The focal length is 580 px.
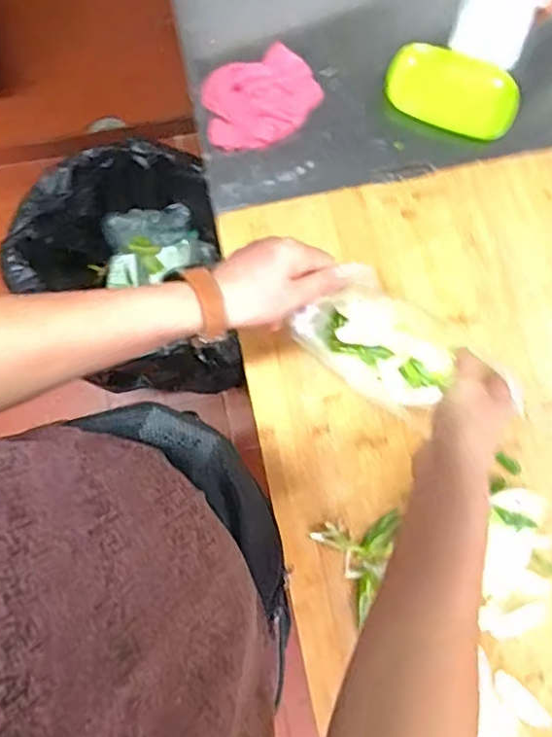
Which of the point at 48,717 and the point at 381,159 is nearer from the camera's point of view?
the point at 48,717

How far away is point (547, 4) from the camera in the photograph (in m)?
0.77

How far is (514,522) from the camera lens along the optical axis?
26.73 inches

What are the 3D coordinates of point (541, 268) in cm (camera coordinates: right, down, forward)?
(34.7, -13.1, 74.3)

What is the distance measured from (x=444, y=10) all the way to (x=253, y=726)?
1.01 m

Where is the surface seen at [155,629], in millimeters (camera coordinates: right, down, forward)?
(-66, 142, 327)

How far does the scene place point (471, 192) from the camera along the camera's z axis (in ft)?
2.45

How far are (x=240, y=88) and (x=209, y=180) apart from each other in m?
0.13

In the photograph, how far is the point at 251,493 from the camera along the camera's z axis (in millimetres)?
577

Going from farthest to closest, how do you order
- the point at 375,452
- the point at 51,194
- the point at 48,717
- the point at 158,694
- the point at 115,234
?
the point at 115,234, the point at 51,194, the point at 375,452, the point at 158,694, the point at 48,717

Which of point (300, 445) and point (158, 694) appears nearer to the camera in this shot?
point (158, 694)

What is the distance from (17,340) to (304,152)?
0.50 meters

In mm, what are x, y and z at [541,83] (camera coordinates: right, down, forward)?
(630, -676, 1320)

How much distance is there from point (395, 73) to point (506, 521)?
1.948 ft

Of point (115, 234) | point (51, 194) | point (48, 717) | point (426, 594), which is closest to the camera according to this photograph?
point (48, 717)

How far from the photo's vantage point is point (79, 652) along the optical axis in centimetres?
28.4

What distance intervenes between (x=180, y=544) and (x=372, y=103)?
66.3 cm

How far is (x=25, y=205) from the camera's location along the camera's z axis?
1.06 m

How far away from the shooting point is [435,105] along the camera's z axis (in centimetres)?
77.4

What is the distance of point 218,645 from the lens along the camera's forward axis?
0.37 meters

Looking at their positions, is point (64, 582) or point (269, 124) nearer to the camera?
point (64, 582)

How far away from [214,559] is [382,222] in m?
0.50

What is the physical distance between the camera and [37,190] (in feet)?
3.49
